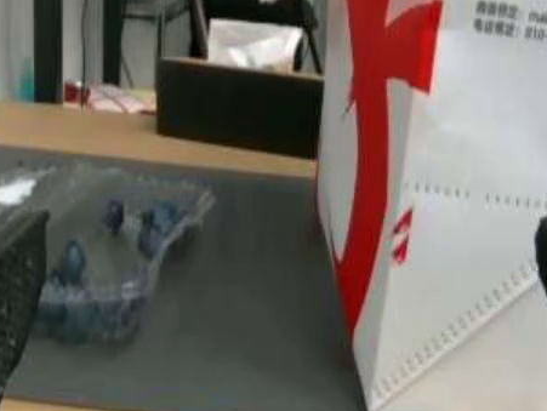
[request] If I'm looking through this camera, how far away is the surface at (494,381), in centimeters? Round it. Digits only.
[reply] 30
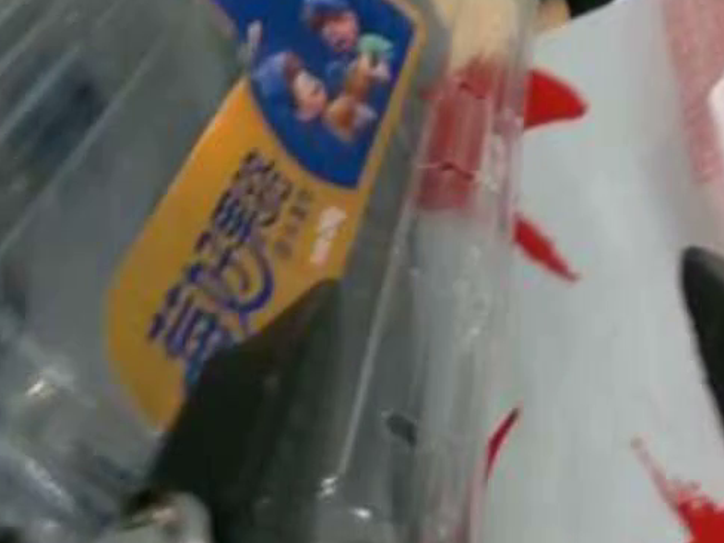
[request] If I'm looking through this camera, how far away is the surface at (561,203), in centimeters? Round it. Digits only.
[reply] 31
